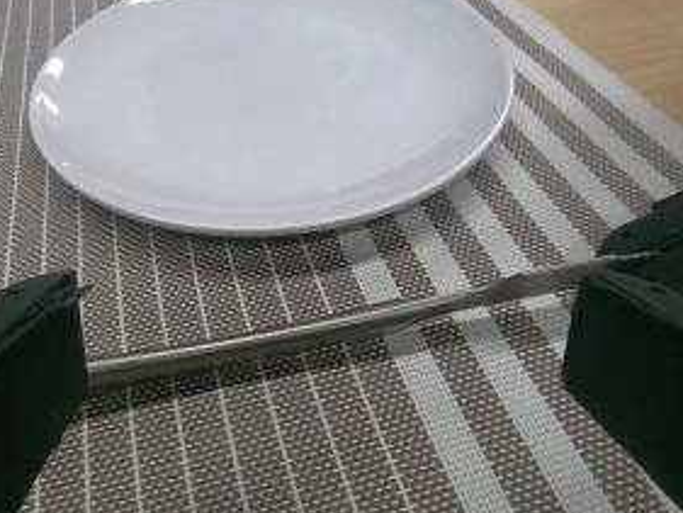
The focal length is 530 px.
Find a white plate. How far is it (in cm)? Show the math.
Position in the image: (268, 100)
Edges: (32, 102), (509, 102)
Size in the image = 509 − 32 = 477 px
Actual size ≈ 18.8 cm
Depth = focal length × actual size / size in the image = 530 × 18.8 / 477 = 20.9 cm
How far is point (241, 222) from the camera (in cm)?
16.6
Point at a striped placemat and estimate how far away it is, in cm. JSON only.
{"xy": [409, 441], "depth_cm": 13.7}
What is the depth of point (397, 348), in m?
0.154
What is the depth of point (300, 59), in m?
0.250
